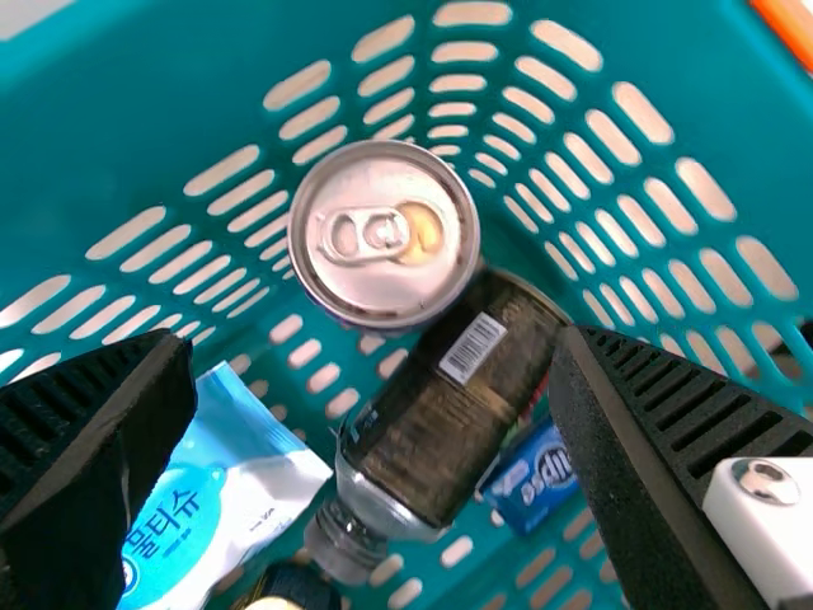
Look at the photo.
After a pan to centre the basket at <628, 139> that stops halfway, on which side of centre does the basket at <628, 139> remain, left or right?
right
If the small blue packet at <531, 479> and the blue-white wipes pack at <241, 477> swapped places, on which side of the small blue packet at <531, 479> would the blue-white wipes pack then be in the image, left or right?
right
Is the small blue packet at <531, 479> closer to the left or right edge of the photo?
right
If the blue-white wipes pack were shoved to the left across the picture, would it head toward the middle or the edge?
the edge
If someone blew on the basket at <628, 139> from the side facing the middle of the photo, which way would it drift in the image, left or right?
right
